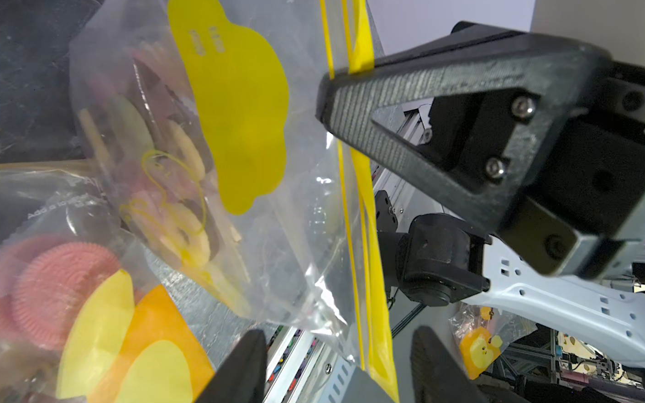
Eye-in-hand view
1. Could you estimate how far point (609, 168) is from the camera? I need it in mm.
81 millimeters
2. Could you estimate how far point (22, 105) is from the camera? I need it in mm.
168 millimeters
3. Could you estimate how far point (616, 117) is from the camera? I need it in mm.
81 millimeters
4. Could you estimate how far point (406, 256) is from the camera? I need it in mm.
328 millimeters
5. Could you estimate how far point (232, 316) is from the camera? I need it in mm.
271 millimeters
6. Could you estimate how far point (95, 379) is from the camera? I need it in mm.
154 millimeters
